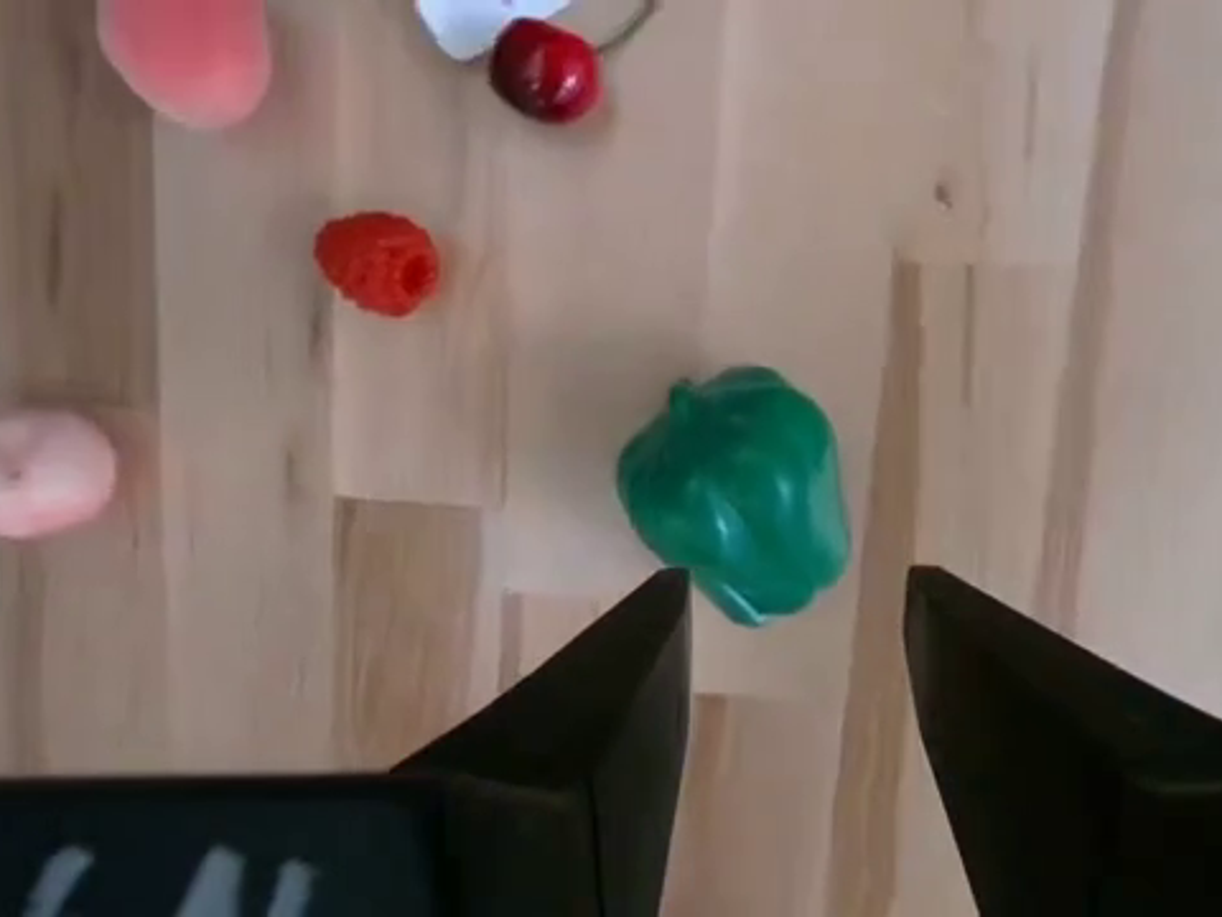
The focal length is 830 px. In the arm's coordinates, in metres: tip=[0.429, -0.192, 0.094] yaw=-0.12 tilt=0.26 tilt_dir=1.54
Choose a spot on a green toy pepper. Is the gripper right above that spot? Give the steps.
Green toy pepper: at (729, 467)
Where the gripper would land: (791, 524)
Offset right in the image ≈ -0.011 m
Offset up in the image ≈ 0.012 m
Image right, in the arm's axes = (cos(yaw), sin(yaw)) = (cos(-0.12), sin(-0.12)) = (0.993, -0.120)
Image up, in the arm's axes = (-sin(yaw), cos(yaw)) = (0.120, 0.993)
Move = offset right × image right + offset up × image up = -0.011 × (0.993, -0.120) + 0.012 × (0.120, 0.993) = (-0.009, 0.013) m
Target = tip + move = (0.429, -0.192) + (-0.009, 0.013) = (0.420, -0.179) m
Distance to move = √((-0.009)² + 0.013²) = 0.016 m
Lined up (within 0.02 m)? 0.016 < 0.02, so yes
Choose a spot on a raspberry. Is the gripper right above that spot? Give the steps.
Raspberry: at (372, 245)
Where the gripper would land: (791, 524)
Offset right in the image ≈ -0.090 m
Offset up in the image ≈ 0.058 m
Image right, in the arm's axes = (cos(yaw), sin(yaw)) = (cos(-0.12), sin(-0.12)) = (0.993, -0.120)
Image up, in the arm's axes = (-sin(yaw), cos(yaw)) = (0.120, 0.993)
Move = offset right × image right + offset up × image up = -0.090 × (0.993, -0.120) + 0.058 × (0.120, 0.993) = (-0.082, 0.068) m
Target = tip + move = (0.429, -0.192) + (-0.082, 0.068) = (0.347, -0.124) m
Distance to move = √((-0.082)² + 0.068²) = 0.107 m
Lined up (within 0.02 m)? 0.107 ≥ 0.02, so no
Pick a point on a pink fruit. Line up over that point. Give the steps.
Pink fruit: at (29, 467)
Where the gripper would land: (791, 524)
Offset right in the image ≈ -0.170 m
Offset up in the image ≈ 0.009 m
Image right, in the arm's axes = (cos(yaw), sin(yaw)) = (cos(-0.12), sin(-0.12)) = (0.993, -0.120)
Image up, in the arm's axes = (-sin(yaw), cos(yaw)) = (0.120, 0.993)
Move = offset right × image right + offset up × image up = -0.170 × (0.993, -0.120) + 0.009 × (0.120, 0.993) = (-0.168, 0.029) m
Target = tip + move = (0.429, -0.192) + (-0.168, 0.029) = (0.261, -0.163) m
Distance to move = √((-0.168)² + 0.029²) = 0.170 m
Already lined up (within 0.02 m)? 0.170 ≥ 0.02, so no
